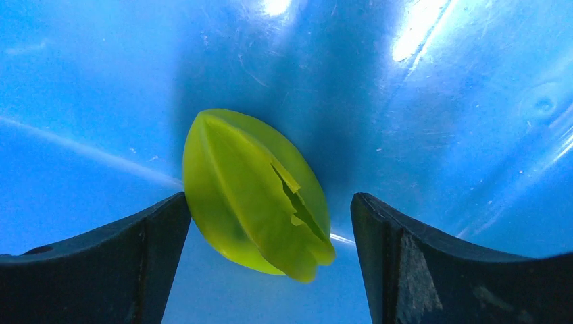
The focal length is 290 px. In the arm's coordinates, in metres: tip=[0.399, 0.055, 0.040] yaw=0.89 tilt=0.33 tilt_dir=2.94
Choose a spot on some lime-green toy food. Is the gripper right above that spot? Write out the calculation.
Lime-green toy food: pixel (253, 190)
Going straight down, the gripper lands at: (270, 198)
Gap right in the picture ≈ -0.004 m
Gap up in the picture ≈ 0.019 m
Picture right, in the arm's axes = (cos(yaw), sin(yaw)) = (cos(0.89), sin(0.89)) = (0.629, 0.777)
Picture up, in the arm's axes = (-sin(yaw), cos(yaw)) = (-0.777, 0.629)
Move = gap right × picture right + gap up × picture up = -0.004 × (0.629, 0.777) + 0.019 × (-0.777, 0.629) = (-0.017, 0.009) m
Goal = tip + move = (0.399, 0.055) + (-0.017, 0.009) = (0.382, 0.064) m
Length of the move = √((-0.017)² + 0.009²) = 0.019 m
Lined up (within 0.02 m)? 0.019 < 0.02, so yes
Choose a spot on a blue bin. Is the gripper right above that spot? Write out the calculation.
Blue bin: pixel (414, 90)
Going straight down, the gripper lands at: (270, 198)
Gap right in the picture ≈ 0.063 m
Gap up in the picture ≈ 0.052 m
Picture right, in the arm's axes = (cos(yaw), sin(yaw)) = (cos(0.89), sin(0.89)) = (0.629, 0.777)
Picture up, in the arm's axes = (-sin(yaw), cos(yaw)) = (-0.777, 0.629)
Move = gap right × picture right + gap up × picture up = 0.063 × (0.629, 0.777) + 0.052 × (-0.777, 0.629) = (-0.001, 0.082) m
Goal = tip + move = (0.399, 0.055) + (-0.001, 0.082) = (0.398, 0.137) m
Length of the move = √((-0.001)² + 0.082²) = 0.082 m
Lined up (within 0.02 m)? 0.082 ≥ 0.02, so no
